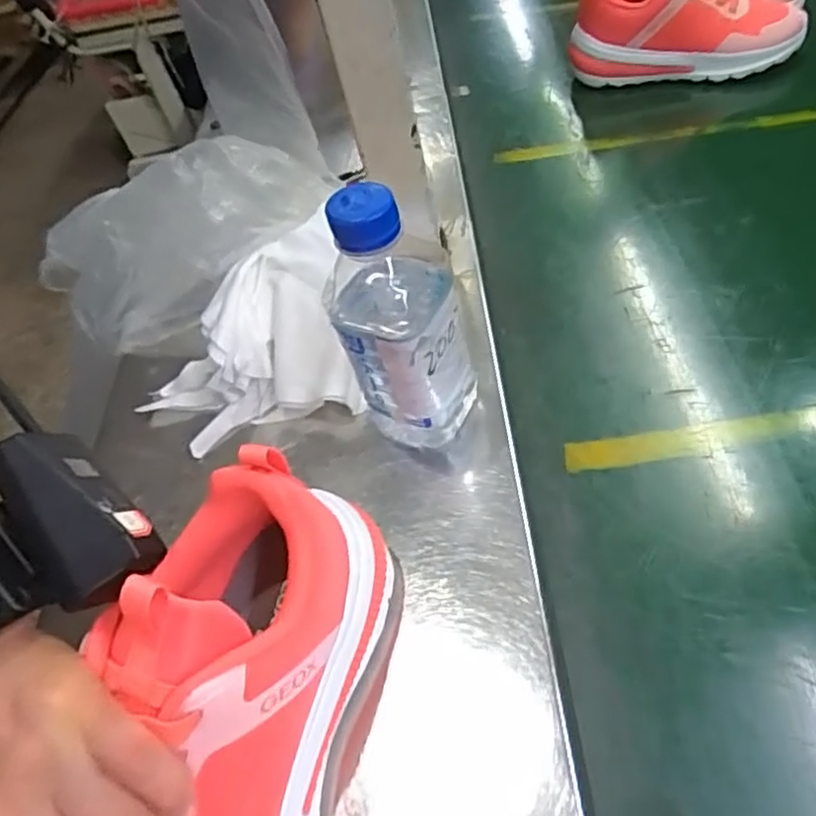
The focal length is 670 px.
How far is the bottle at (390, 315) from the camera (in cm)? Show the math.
Opposite edges: (362, 180), (430, 449)
Real size ≈ 14.9 cm
Size in pixels = √((430 − 362)² + (449 − 180)²) = 277 px
Depth = focal length × real size / size in pixels = 670 × 14.9 / 277 = 36.0 cm
